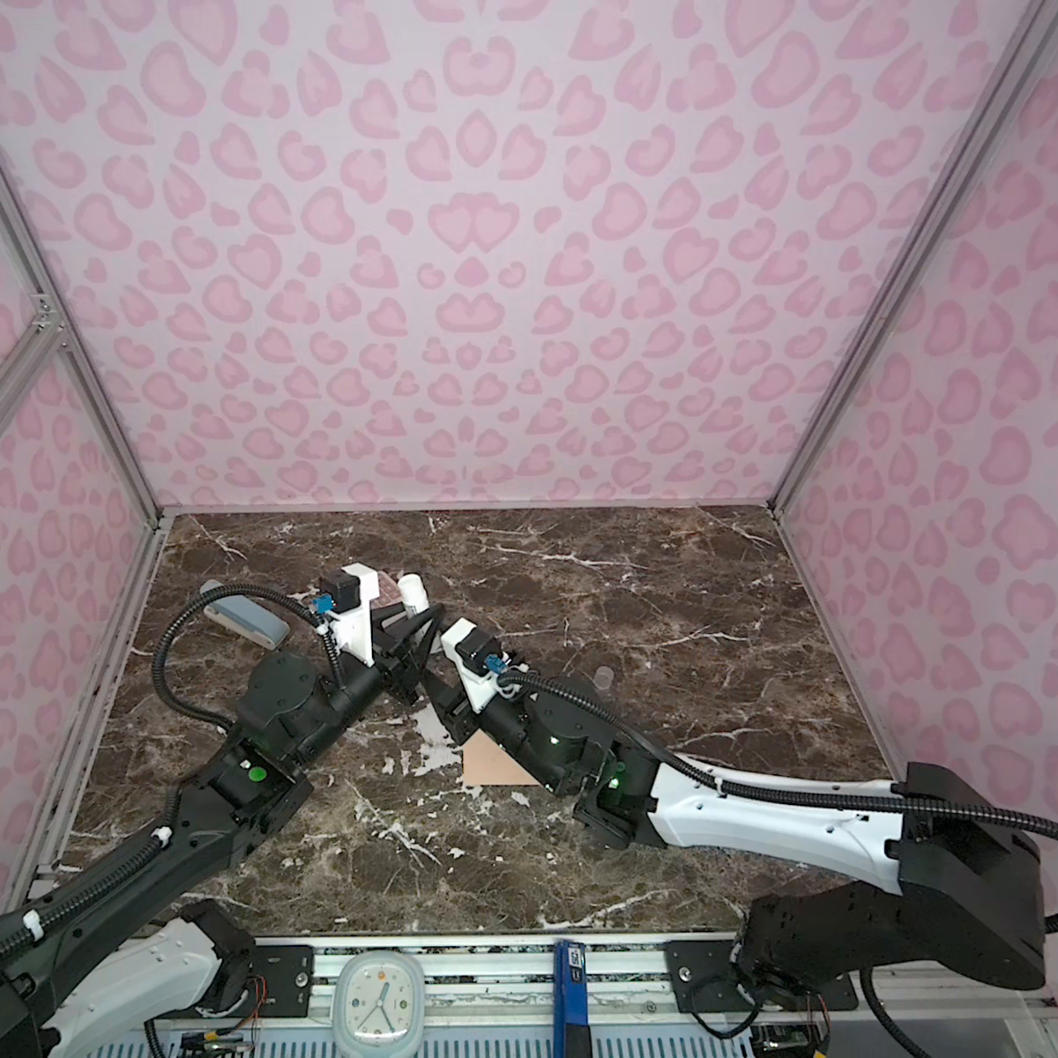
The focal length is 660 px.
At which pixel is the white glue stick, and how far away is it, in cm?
(414, 597), 66.4 cm
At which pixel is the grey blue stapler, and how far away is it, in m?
(247, 616), 1.027 m
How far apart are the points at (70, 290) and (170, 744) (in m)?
0.665
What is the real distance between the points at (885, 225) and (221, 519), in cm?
111.9
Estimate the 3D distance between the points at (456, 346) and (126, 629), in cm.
70.8
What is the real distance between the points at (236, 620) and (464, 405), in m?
0.510
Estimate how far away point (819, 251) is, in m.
0.913
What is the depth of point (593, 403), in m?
1.102
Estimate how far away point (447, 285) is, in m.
0.954
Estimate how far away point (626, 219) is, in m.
0.887
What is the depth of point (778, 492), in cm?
124.0
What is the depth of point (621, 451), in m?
1.179
